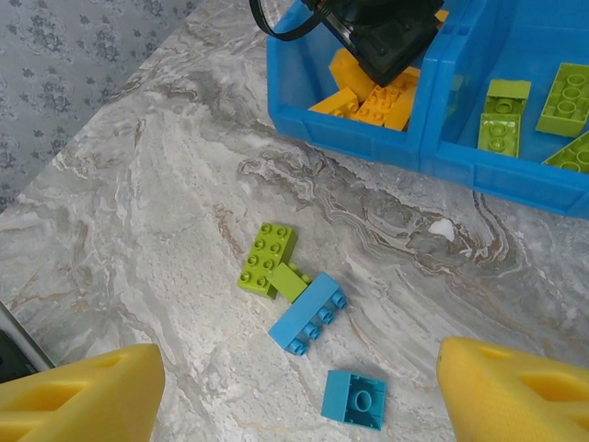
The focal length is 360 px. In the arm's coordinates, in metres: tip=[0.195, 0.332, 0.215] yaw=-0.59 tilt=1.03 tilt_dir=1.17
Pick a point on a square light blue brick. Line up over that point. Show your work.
Square light blue brick: pixel (354, 398)
Where the gripper would land: (382, 409)
Offset right in the image ≈ -0.015 m
Offset up in the image ≈ 0.007 m
Image right, in the arm's axes = (cos(yaw), sin(yaw)) = (cos(-0.59), sin(-0.59)) = (0.831, -0.556)
Image up, in the arm's axes = (-sin(yaw), cos(yaw)) = (0.556, 0.831)
Move = offset right · image right + offset up · image up = -0.015 · (0.831, -0.556) + 0.007 · (0.556, 0.831) = (-0.009, 0.014) m
New position = tip + move = (0.195, 0.332) + (-0.009, 0.014) = (0.186, 0.346) m
Distance to move = √((-0.009)² + 0.014²) = 0.017 m
Lined up already (within 0.02 m)? 0.017 < 0.02, so yes
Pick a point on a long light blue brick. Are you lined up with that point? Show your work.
Long light blue brick: pixel (308, 315)
Where the gripper would land: (382, 409)
Offset right in the image ≈ -0.042 m
Offset up in the image ≈ 0.063 m
Image right, in the arm's axes = (cos(yaw), sin(yaw)) = (cos(-0.59), sin(-0.59)) = (0.831, -0.556)
Image up, in the arm's axes = (-sin(yaw), cos(yaw)) = (0.556, 0.831)
Move = offset right · image right + offset up · image up = -0.042 · (0.831, -0.556) + 0.063 · (0.556, 0.831) = (0.000, 0.076) m
New position = tip + move = (0.195, 0.332) + (0.000, 0.076) = (0.195, 0.408) m
Distance to move = √(0.000² + 0.076²) = 0.076 m
Lined up (within 0.02 m)? 0.076 ≥ 0.02, so no
